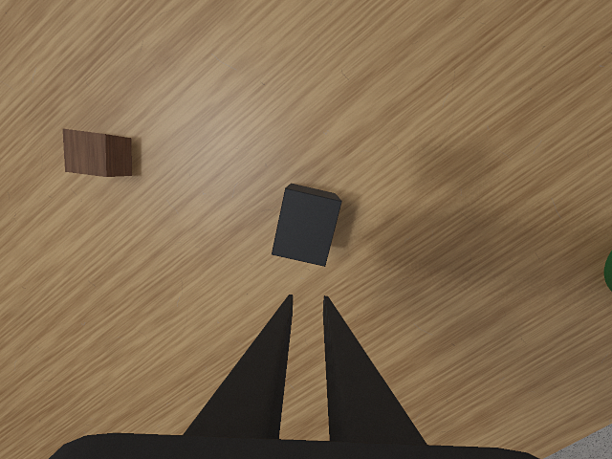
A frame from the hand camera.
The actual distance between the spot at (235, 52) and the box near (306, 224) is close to 200 mm.
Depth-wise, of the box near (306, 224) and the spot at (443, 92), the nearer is the box near (306, 224).
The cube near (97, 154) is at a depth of 284 mm.
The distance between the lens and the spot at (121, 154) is 308 mm.
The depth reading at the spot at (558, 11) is 287 mm.
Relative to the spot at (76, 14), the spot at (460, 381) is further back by 86 mm.
